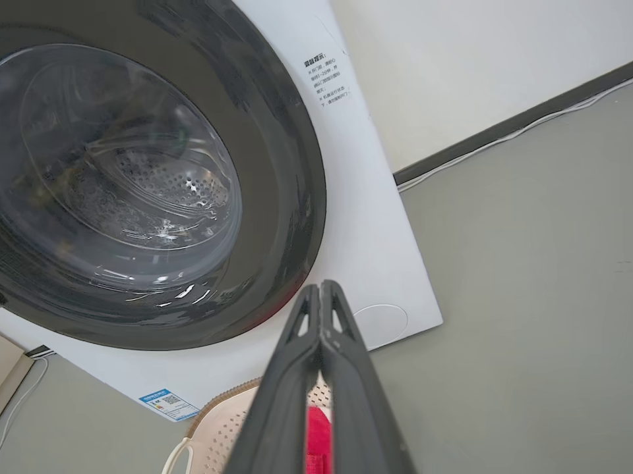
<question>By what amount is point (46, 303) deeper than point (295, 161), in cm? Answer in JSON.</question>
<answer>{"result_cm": 9.3}</answer>
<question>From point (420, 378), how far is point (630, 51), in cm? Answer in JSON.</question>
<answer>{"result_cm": 91.5}</answer>
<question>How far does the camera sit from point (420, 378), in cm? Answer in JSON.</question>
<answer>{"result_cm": 51.5}</answer>
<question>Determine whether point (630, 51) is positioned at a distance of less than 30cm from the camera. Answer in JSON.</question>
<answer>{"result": false}</answer>
